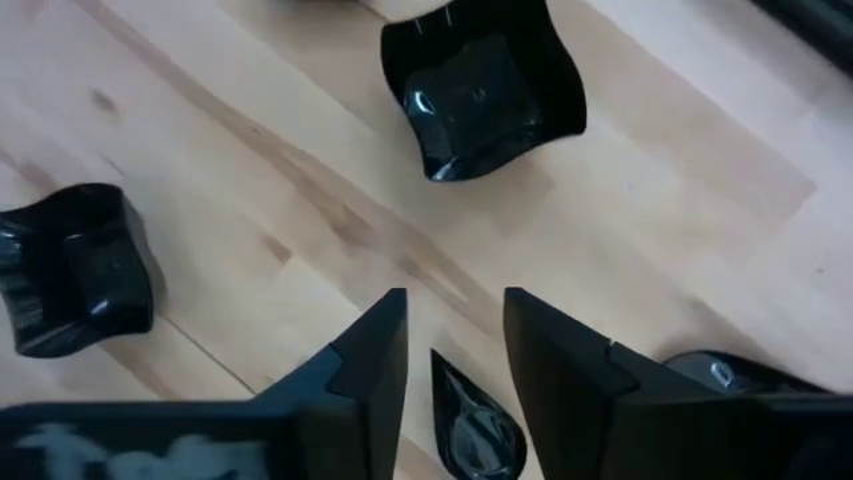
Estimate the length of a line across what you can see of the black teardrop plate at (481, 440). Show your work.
Real span ≈ 4.1 cm
Edge pixels: (435, 416), (507, 413)
Apparent span = sqrt((507 - 435)^2 + (416 - 413)^2) = 72 px
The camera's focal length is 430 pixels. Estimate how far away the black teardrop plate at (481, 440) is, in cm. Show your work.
Depth = focal length * real span / apparent span = 430 * 4.1 / 72 = 24.5 cm
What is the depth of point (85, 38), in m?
0.269
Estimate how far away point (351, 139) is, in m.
0.257
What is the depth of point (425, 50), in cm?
23.4
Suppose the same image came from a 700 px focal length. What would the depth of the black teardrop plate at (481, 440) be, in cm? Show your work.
Depth = focal length * real span / apparent span = 700 * 4.1 / 72 = 39.9 cm
